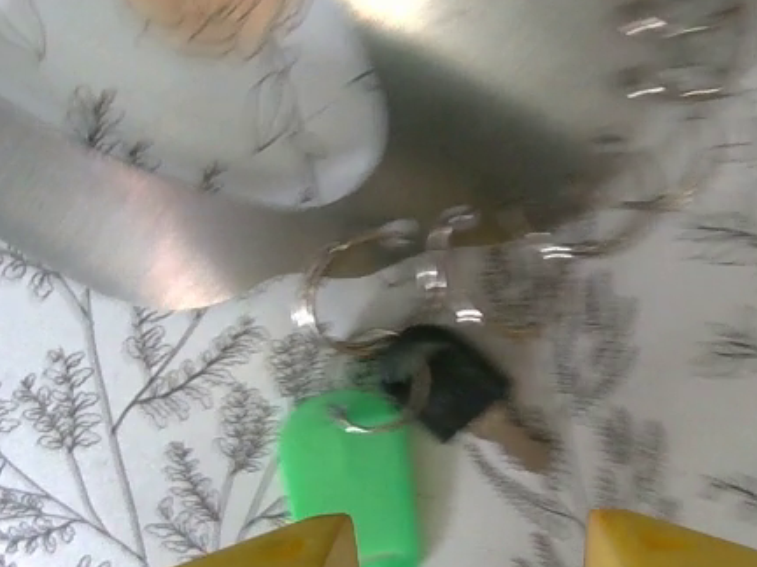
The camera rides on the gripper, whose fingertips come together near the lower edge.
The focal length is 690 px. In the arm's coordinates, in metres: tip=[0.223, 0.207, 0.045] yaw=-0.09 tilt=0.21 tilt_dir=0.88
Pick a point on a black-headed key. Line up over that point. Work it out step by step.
Black-headed key: pixel (468, 385)
Where the gripper would land: (449, 439)
Error right in the picture ≈ 0.003 m
Error up in the picture ≈ 0.010 m
Picture right, in the arm's axes = (cos(yaw), sin(yaw)) = (cos(-0.09), sin(-0.09)) = (0.996, -0.090)
Picture up, in the arm's axes = (-sin(yaw), cos(yaw)) = (0.090, 0.996)
Move = error right × picture right + error up × picture up = 0.003 × (0.996, -0.090) + 0.010 × (0.090, 0.996) = (0.004, 0.010) m
Goal = tip + move = (0.223, 0.207) + (0.004, 0.010) = (0.227, 0.217) m
Distance to move = √(0.004² + 0.010²) = 0.011 m
Lined up before moving (within 0.02 m)? 0.011 < 0.02, so yes
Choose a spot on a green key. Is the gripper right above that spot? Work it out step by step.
Green key: pixel (344, 455)
Where the gripper would land: (449, 439)
Error right in the picture ≈ -0.019 m
Error up in the picture ≈ -0.002 m
Picture right, in the arm's axes = (cos(yaw), sin(yaw)) = (cos(-0.09), sin(-0.09)) = (0.996, -0.090)
Picture up, in the arm's axes = (-sin(yaw), cos(yaw)) = (0.090, 0.996)
Move = error right × picture right + error up × picture up = -0.019 × (0.996, -0.090) + (-0.002) × (0.090, 0.996) = (-0.019, 0.000) m
Goal = tip + move = (0.223, 0.207) + (-0.019, 0.000) = (0.204, 0.207) m
Distance to move = √((-0.019)² + 0.000²) = 0.019 m
Lined up (within 0.02 m)? 0.019 < 0.02, so yes
